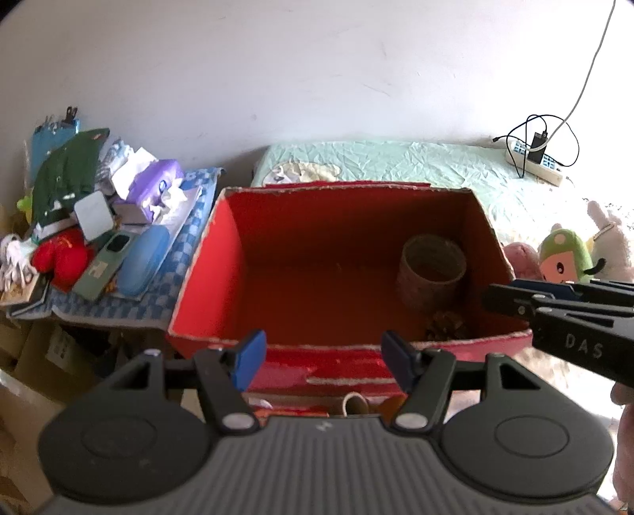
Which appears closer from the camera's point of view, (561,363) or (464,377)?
(464,377)

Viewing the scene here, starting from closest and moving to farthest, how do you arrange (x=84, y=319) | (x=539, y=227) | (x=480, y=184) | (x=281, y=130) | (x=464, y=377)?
1. (x=464, y=377)
2. (x=84, y=319)
3. (x=539, y=227)
4. (x=480, y=184)
5. (x=281, y=130)

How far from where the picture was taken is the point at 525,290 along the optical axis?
0.140 meters

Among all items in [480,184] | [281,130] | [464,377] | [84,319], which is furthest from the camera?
[281,130]

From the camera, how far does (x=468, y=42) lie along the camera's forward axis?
1.431 feet

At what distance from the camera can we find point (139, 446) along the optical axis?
0.044 m

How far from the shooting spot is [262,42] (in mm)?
467

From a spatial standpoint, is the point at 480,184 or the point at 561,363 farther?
the point at 480,184

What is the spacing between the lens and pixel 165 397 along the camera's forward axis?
0.208 ft

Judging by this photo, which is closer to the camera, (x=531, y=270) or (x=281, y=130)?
(x=531, y=270)

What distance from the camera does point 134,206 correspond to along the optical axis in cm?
46.2

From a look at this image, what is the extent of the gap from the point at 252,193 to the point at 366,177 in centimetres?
28.5

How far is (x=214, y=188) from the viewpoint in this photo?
0.563 meters

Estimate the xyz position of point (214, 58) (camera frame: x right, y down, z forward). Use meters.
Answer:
(-0.238, -0.437, 0.483)

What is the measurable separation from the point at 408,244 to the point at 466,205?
3.31 inches

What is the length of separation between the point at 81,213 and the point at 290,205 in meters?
0.392

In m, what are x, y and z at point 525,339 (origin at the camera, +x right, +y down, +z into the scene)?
(0.152, 0.058, 0.182)

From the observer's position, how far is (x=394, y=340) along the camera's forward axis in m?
0.119

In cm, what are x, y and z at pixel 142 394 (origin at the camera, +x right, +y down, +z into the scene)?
(-4.8, 3.5, 6.1)

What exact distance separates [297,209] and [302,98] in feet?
1.250

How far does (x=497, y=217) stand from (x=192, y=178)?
0.620 meters

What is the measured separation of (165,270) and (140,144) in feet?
1.472

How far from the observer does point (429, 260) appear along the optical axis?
36.4 centimetres
